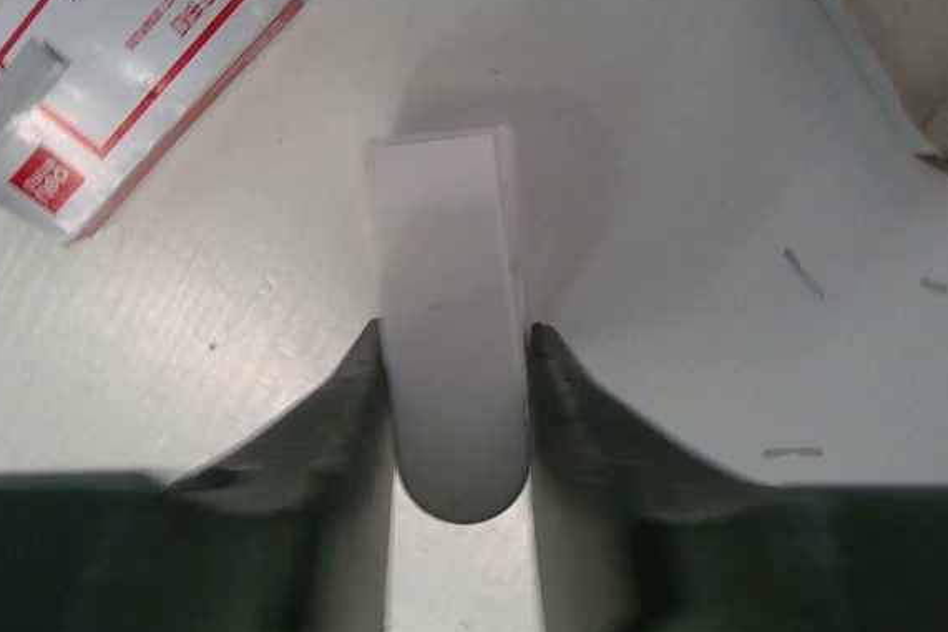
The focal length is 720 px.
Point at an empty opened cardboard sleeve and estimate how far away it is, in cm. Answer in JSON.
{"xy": [943, 4], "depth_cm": 13.1}
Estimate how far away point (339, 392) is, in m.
0.104
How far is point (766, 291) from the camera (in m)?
0.148
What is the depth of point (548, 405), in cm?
10.1
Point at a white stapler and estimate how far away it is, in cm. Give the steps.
Location: (450, 302)
Endpoints: (439, 134), (469, 523)
Size in the image = √((469 - 439)² + (523 - 134)²) = 390 px
Real size ≈ 6.2 cm
Depth = focal length × real size / size in the image = 720 × 6.2 / 390 = 11.4 cm
